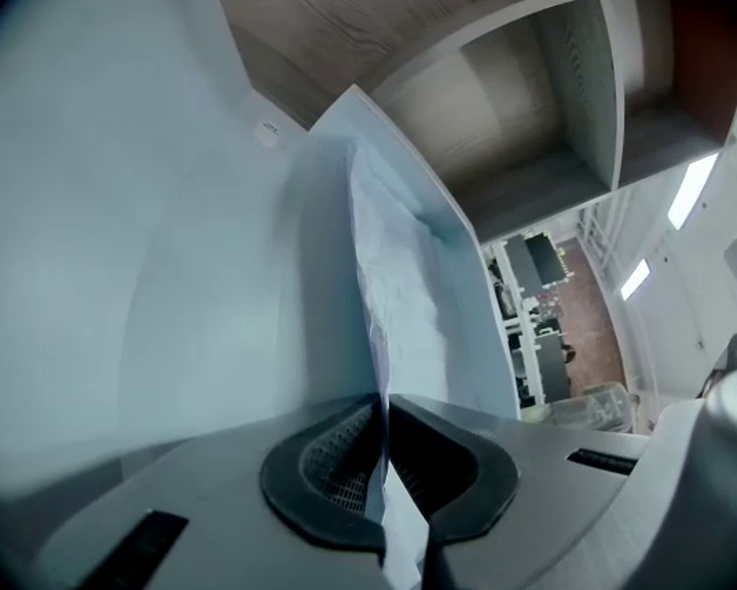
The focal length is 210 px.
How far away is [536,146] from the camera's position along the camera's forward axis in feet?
0.76

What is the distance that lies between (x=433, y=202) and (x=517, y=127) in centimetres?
22.1

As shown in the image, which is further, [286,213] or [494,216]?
[494,216]

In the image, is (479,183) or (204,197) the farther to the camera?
(479,183)

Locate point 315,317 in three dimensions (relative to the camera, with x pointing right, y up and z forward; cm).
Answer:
(-3.2, -1.3, 12.2)

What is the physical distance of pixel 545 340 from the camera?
1.58 m

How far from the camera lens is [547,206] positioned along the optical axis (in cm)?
22.8

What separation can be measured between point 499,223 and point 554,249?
7.480ft

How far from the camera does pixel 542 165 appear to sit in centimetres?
23.5

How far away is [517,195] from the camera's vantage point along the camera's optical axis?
262mm

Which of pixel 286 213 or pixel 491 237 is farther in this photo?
pixel 491 237

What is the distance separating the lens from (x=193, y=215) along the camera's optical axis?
0.07m

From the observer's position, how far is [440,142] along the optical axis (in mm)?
255

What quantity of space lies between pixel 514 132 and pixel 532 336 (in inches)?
81.84

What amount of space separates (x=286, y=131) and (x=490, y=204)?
0.31m

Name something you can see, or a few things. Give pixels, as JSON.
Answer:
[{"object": "folder", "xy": [403, 283]}]

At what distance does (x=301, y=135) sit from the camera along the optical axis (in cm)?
13.0

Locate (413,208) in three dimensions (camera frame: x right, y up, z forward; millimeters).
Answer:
(43, 85, 191)
